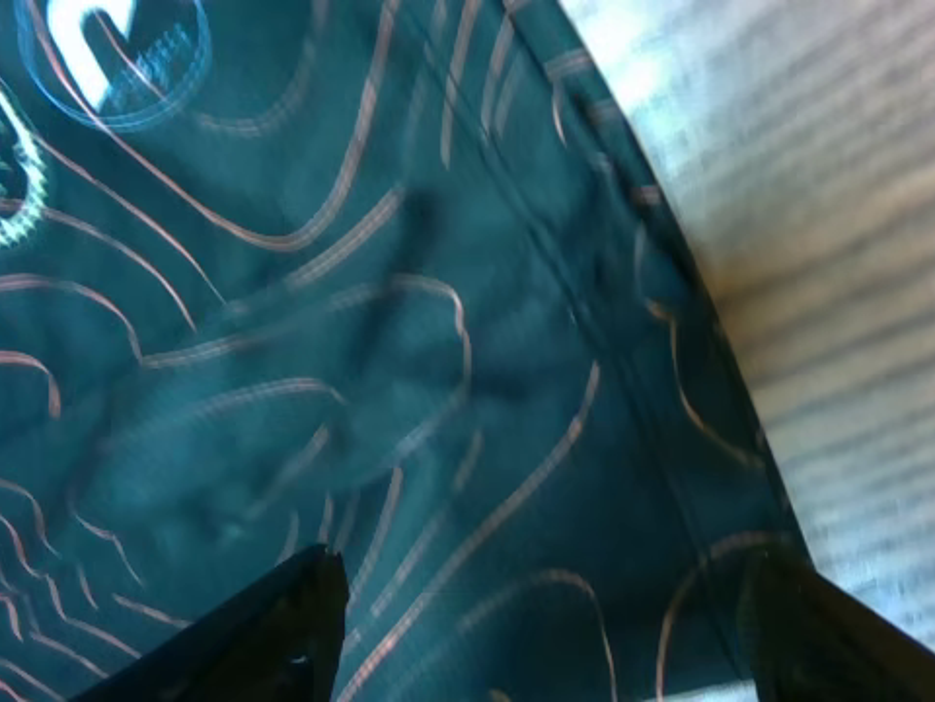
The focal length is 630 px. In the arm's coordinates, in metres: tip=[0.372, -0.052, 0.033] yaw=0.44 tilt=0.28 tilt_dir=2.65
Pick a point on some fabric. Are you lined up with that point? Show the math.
Fabric: pixel (310, 279)
Where the gripper would land: (575, 472)
Error right in the image ≈ -0.059 m
Error up in the image ≈ 0.040 m
Image right, in the arm's axes = (cos(yaw), sin(yaw)) = (cos(0.44), sin(0.44)) = (0.905, 0.426)
Image up, in the arm's axes = (-sin(yaw), cos(yaw)) = (-0.426, 0.905)
Move = error right × image right + error up × image up = -0.059 × (0.905, 0.426) + 0.040 × (-0.426, 0.905) = (-0.070, 0.011) m
New position = tip + move = (0.372, -0.052) + (-0.070, 0.011) = (0.302, -0.041) m
Distance to move = √((-0.070)² + 0.011²) = 0.071 m
Lined up (within 0.02 m)? 0.071 ≥ 0.02, so no
